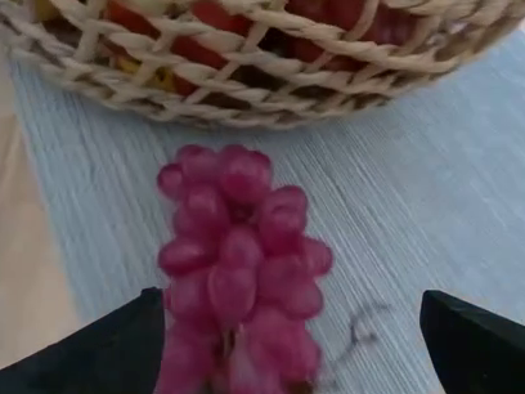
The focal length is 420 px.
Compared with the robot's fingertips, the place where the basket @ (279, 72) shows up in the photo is higher.
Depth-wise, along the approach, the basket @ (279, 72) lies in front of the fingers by 7.6 centimeters.
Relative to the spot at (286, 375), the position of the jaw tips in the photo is higher.
